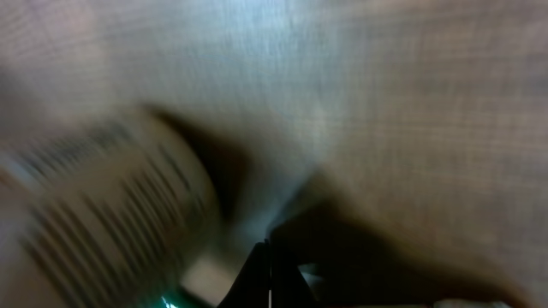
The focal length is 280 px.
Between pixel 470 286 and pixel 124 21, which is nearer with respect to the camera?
pixel 470 286

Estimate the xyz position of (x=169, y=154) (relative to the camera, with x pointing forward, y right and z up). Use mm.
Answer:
(86, -32, 0)

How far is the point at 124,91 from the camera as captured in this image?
0.103 meters

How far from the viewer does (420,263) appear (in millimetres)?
71

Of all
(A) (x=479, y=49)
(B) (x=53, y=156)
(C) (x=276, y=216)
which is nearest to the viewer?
(A) (x=479, y=49)

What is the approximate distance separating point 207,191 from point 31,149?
0.154ft

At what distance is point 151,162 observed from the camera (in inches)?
3.17

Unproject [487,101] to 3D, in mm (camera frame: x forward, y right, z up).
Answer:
(50, 39, 9)

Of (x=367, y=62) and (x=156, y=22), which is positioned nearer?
(x=367, y=62)

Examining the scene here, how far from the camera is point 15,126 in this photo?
17.3 cm

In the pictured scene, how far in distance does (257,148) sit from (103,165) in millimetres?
41

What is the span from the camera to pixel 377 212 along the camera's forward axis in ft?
0.233

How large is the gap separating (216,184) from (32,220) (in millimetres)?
51

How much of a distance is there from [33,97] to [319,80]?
157 millimetres

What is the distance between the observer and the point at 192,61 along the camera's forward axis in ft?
0.264

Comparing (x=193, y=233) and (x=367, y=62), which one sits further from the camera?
(x=193, y=233)

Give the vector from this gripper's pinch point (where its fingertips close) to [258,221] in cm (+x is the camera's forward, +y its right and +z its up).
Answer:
(0.1, -0.4, 1.1)

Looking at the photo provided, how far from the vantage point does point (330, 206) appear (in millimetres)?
78

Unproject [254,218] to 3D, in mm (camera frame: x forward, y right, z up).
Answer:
(96, -6, -23)

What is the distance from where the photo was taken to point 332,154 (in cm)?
7.1

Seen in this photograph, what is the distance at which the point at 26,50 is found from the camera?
12.6 cm

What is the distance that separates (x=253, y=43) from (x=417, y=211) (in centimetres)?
5.7

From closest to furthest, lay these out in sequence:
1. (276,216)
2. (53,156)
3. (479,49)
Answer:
(479,49) → (53,156) → (276,216)

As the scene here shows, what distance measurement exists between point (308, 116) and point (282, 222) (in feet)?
0.125

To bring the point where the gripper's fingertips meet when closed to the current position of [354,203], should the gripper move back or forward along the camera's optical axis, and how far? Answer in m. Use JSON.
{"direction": "back", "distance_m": 0.022}

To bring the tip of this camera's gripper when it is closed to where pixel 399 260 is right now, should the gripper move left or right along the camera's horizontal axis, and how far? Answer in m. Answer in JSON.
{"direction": "right", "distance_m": 0.034}

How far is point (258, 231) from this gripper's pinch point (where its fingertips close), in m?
0.009
